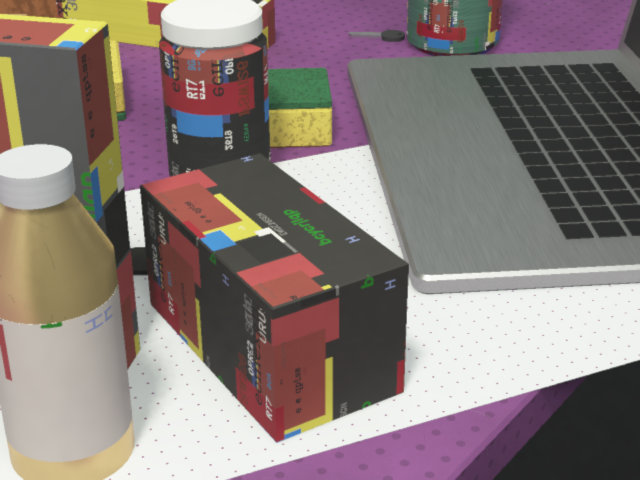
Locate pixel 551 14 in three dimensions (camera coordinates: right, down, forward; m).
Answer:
(0.206, -0.201, 1.020)

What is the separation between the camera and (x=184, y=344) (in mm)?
576

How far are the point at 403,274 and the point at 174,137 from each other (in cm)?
24.6

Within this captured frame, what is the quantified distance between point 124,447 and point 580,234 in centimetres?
29.2

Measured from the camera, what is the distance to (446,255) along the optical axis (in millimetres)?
628

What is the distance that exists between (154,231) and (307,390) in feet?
0.407

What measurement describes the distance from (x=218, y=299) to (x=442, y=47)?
1.505 ft

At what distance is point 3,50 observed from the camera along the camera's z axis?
46.6 cm

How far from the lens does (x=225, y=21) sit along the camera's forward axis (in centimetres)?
66.4

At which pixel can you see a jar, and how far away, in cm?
(214, 83), 67.2 cm

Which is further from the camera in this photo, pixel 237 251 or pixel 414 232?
pixel 414 232

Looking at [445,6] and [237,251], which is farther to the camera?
[445,6]

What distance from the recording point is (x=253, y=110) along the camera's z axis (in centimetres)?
69.2

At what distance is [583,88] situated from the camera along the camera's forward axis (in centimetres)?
83.7

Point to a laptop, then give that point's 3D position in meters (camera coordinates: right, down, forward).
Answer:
[509, 164], at (0.120, -0.048, 0.727)

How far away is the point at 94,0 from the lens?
950mm

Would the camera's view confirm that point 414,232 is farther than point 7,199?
Yes

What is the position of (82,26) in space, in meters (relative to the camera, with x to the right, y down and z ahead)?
(-0.100, -0.090, 0.481)

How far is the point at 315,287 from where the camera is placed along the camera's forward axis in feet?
1.596
